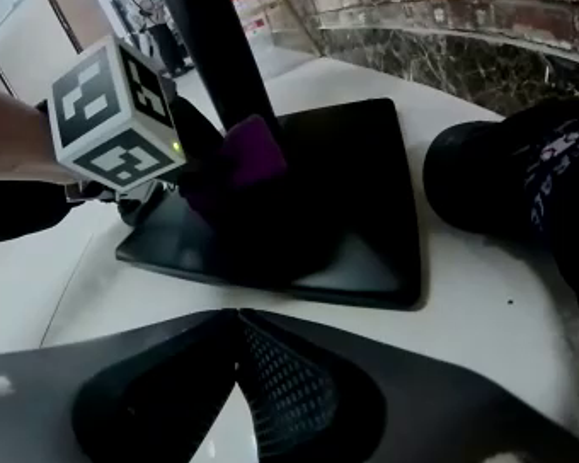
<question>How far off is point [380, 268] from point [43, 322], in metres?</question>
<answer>approx. 0.473 m</answer>
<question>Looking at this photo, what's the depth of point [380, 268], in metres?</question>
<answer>approx. 0.226 m</answer>
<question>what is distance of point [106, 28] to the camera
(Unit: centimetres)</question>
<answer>approx. 170.1 cm</answer>
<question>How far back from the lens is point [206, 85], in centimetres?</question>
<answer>approx. 27.9 cm</answer>
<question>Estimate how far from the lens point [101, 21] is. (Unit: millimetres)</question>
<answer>approx. 1622 mm</answer>
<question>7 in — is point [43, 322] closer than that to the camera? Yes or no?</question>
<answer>no</answer>
